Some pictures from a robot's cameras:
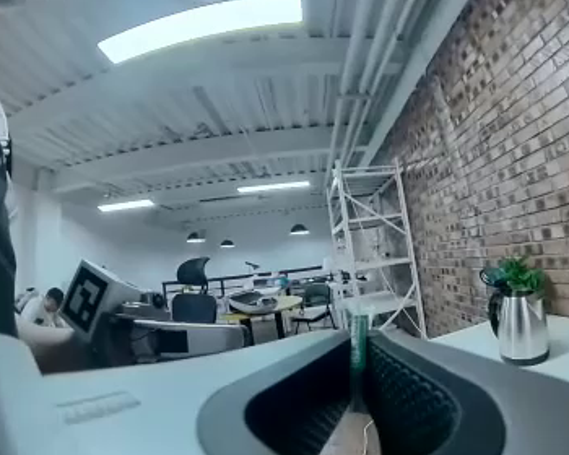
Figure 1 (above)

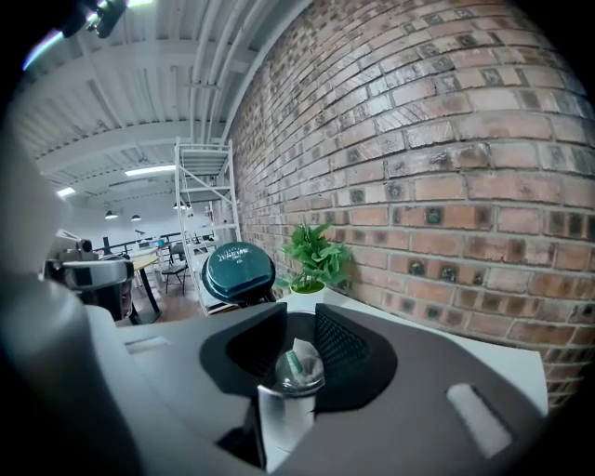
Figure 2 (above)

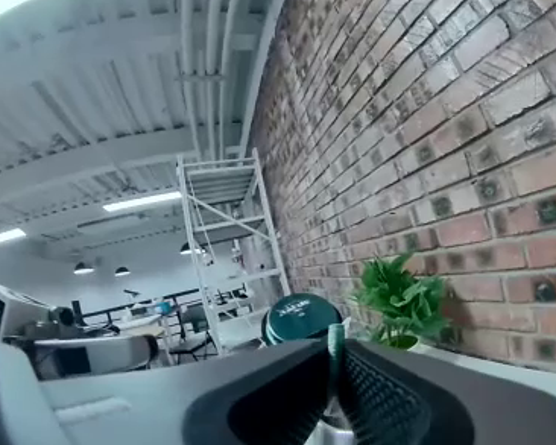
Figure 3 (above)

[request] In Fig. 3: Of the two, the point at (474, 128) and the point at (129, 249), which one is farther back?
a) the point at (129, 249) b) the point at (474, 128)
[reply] a
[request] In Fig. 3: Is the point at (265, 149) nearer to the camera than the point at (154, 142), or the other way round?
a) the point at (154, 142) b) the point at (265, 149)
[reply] b
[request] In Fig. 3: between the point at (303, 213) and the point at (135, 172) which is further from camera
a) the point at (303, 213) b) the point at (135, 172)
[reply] b
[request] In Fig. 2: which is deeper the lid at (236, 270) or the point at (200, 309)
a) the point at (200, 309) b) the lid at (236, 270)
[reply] a
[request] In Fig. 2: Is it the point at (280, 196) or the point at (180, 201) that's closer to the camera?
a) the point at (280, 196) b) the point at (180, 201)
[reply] a
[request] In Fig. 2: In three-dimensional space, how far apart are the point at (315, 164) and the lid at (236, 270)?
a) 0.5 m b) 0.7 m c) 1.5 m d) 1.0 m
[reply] a
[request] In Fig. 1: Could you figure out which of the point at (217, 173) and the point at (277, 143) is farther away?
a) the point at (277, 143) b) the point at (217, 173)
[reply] b
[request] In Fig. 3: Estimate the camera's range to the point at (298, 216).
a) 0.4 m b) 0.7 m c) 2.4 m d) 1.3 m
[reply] d
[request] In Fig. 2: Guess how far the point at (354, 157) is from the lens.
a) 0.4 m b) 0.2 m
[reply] a
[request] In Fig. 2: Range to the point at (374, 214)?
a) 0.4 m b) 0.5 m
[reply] a
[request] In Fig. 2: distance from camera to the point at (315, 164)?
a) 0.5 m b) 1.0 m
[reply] a
